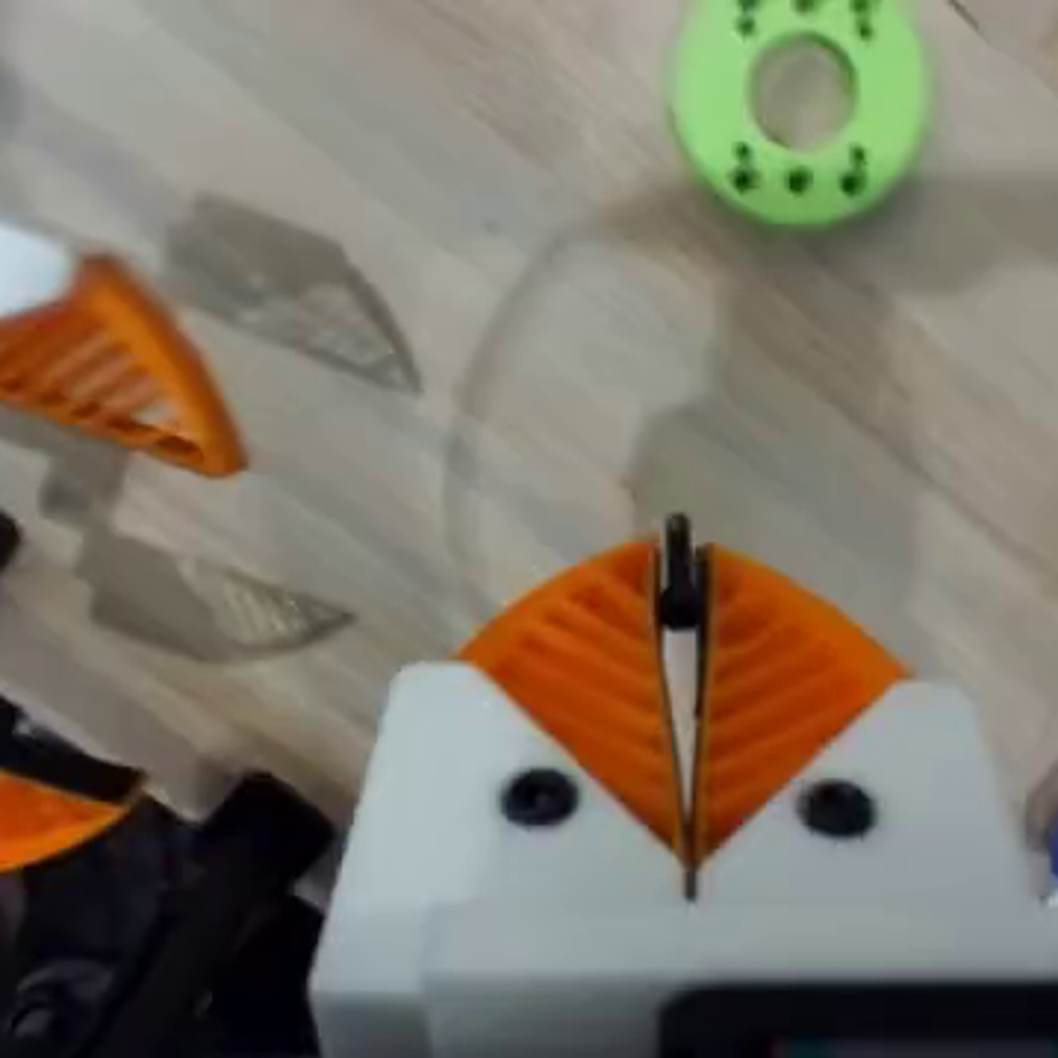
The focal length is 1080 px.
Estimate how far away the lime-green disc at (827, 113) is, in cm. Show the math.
Actual span: about 8.7 cm
Opposite edges: (673, 113), (926, 113)
Span in the image = 926 - 673 = 253 px
Depth = focal length * actual span / span in the image = 1080 * 8.7 / 253 = 37.1 cm
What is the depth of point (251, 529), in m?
0.434
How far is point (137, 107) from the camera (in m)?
0.390
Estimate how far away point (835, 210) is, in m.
0.380
